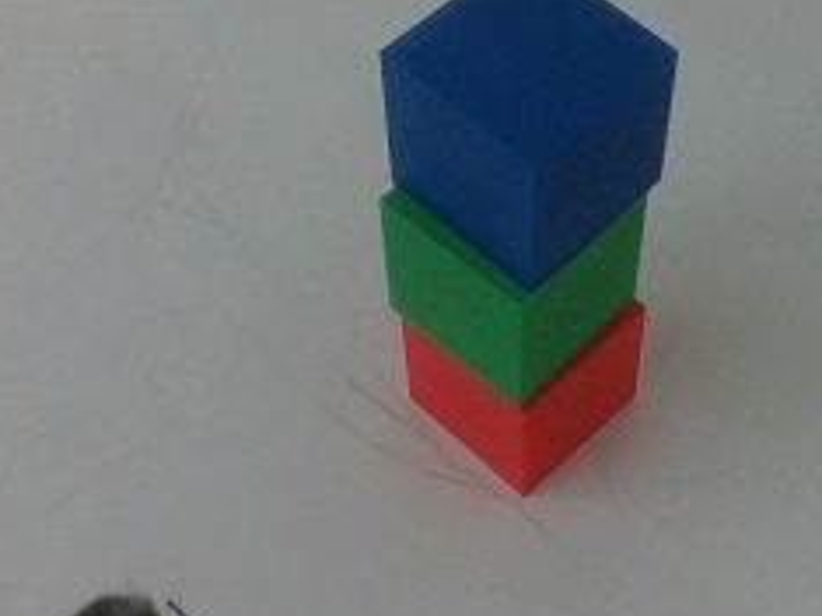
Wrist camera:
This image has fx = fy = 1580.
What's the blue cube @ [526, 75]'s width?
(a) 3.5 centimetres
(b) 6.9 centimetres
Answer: b
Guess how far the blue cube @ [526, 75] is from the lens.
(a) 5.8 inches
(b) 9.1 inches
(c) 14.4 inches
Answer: c
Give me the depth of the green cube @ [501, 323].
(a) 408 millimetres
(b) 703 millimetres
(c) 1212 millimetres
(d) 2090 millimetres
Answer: a
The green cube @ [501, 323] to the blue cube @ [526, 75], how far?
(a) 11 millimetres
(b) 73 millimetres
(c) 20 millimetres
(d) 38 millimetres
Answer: b
